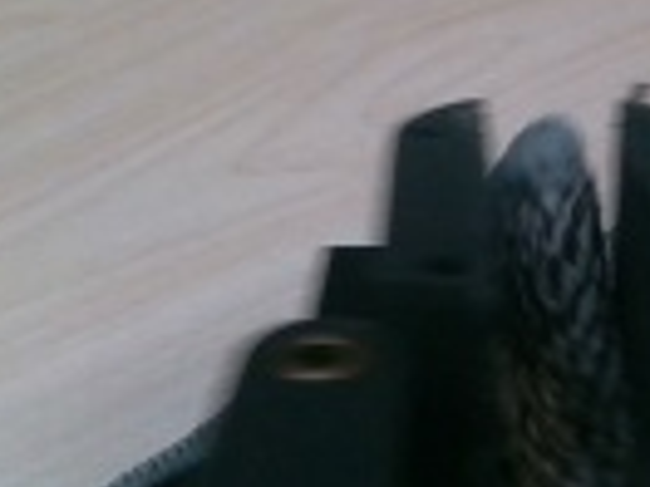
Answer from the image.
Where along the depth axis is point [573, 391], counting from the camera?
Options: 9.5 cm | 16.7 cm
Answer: 9.5 cm
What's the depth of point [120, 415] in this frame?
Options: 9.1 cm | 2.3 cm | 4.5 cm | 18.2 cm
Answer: 18.2 cm
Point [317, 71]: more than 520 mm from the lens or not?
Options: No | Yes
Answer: No
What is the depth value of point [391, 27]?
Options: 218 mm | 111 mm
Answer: 218 mm
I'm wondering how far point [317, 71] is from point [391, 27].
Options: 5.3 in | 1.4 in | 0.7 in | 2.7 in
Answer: 0.7 in
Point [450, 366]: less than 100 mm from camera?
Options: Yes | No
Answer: Yes
